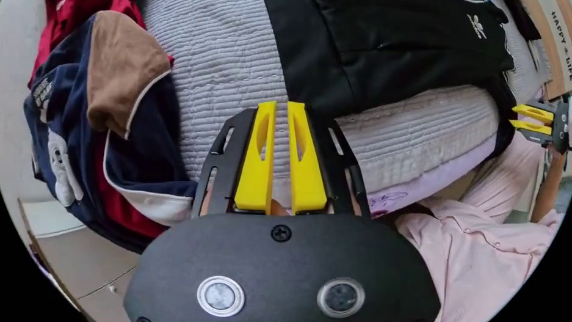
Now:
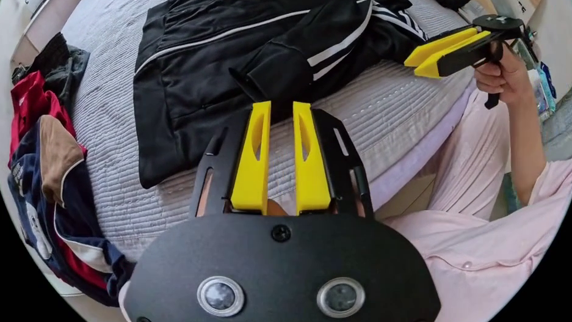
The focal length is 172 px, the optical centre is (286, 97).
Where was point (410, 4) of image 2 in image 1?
[506, 21]
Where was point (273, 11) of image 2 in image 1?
out of view
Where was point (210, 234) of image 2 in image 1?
on the gripper
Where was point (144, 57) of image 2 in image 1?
out of view
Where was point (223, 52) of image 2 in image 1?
out of view
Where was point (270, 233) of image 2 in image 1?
on the gripper
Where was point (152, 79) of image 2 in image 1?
out of view
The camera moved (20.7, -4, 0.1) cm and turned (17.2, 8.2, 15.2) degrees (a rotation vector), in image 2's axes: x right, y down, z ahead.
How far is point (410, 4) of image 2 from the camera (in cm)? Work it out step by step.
Match in image 1: (506, 21)
Lens distortion: too large to triangulate
Estimated depth ≈ 38.8 cm
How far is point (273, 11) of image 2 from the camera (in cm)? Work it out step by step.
Match in image 1: out of view, so can't triangulate
Estimated depth ≈ 36.7 cm
